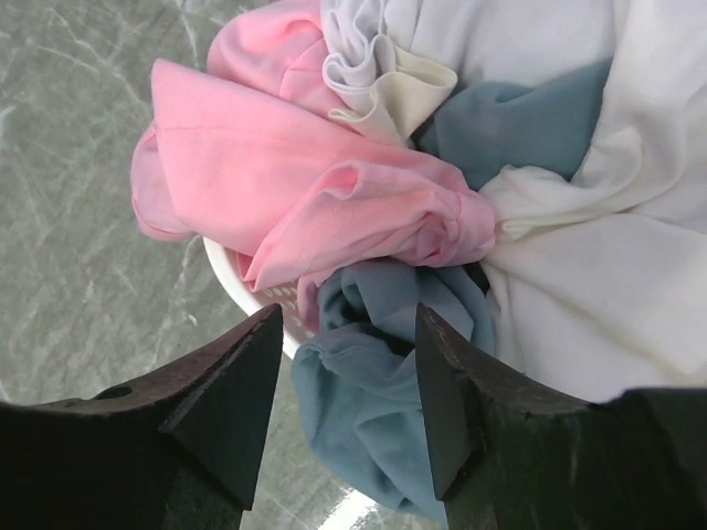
What depth would a depth sensor at the camera report for the white basket at (x=256, y=296)? [centimetres] Roughly is fine.
Answer:
23 centimeters, roughly.
How far into the scene is the white t-shirt at (x=586, y=287), counting from the camera? [centimetres] Roughly is fine.
Answer:
I'd estimate 18 centimeters.
ok so the pink t-shirt at (x=276, y=166) and the slate-blue t-shirt at (x=377, y=387), which one is further away from the camera in this shot
Answer:
The pink t-shirt, it's more distant.
Report the depth value at point (x=313, y=109). [centimetres] Roughly is fine.
Answer:
It's about 20 centimeters away.
What's the depth to point (x=3, y=167)? [centimetres] Roughly is fine.
Answer:
34 centimeters, roughly.
From this vantage point, how far off is point (x=45, y=134)? [centimetres] Roughly is fine.
Answer:
About 34 centimeters from the camera.
Estimate depth: point (x=645, y=160). [centimetres] Roughly is fine.
Answer:
Roughly 18 centimeters.
the depth at point (x=476, y=115)? [centimetres] Roughly is fine.
Answer:
Approximately 19 centimeters.
